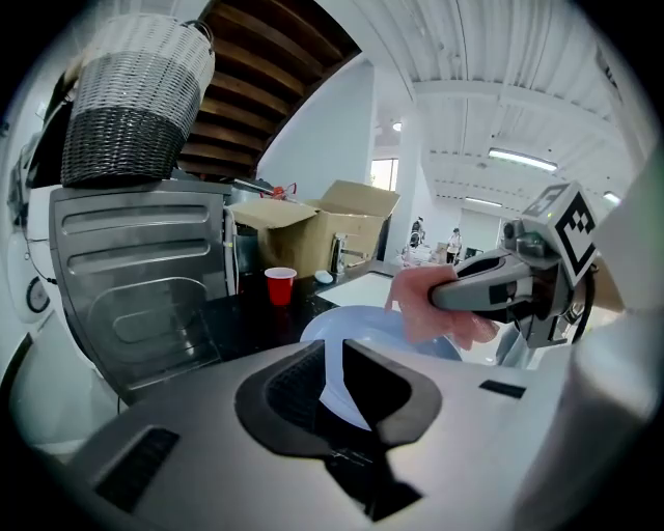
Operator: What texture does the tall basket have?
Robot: A woven wicker texture
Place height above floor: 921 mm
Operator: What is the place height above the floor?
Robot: 921 mm
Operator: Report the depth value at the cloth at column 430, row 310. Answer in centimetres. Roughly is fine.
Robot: Along the camera's viewing axis, the cloth at column 430, row 310 is 16 cm out.
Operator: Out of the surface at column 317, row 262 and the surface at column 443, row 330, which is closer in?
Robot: The surface at column 317, row 262 and the surface at column 443, row 330 differ in depth, and the closer of them is the surface at column 443, row 330.
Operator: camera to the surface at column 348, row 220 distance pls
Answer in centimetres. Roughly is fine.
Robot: In this image, the depth of the surface at column 348, row 220 is roughly 66 cm.
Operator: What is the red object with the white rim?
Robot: It is a red plastic cup.
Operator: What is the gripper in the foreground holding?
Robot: The edge of a light blue, rounded object
